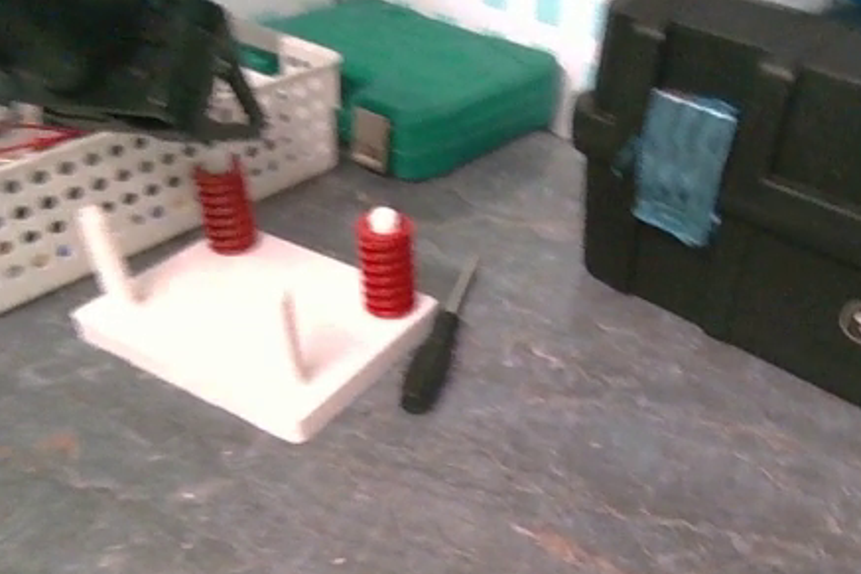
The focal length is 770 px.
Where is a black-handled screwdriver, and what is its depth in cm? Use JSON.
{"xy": [432, 361], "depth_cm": 40.3}
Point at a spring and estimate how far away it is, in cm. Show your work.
Position in the image: (387, 269)
Edge pixels: (384, 207), (388, 318)
Size in pixels = √((388 - 384)² + (318 - 207)²) = 111 px
True size ≈ 6.0 cm
Distance from the camera = focal length × true size / size in pixels = 770 × 6.0 / 111 = 41.6 cm
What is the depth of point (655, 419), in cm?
39.4
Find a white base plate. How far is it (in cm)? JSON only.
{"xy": [203, 328], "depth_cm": 40.7}
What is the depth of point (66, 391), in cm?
38.0
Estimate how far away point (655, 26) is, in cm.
36.4
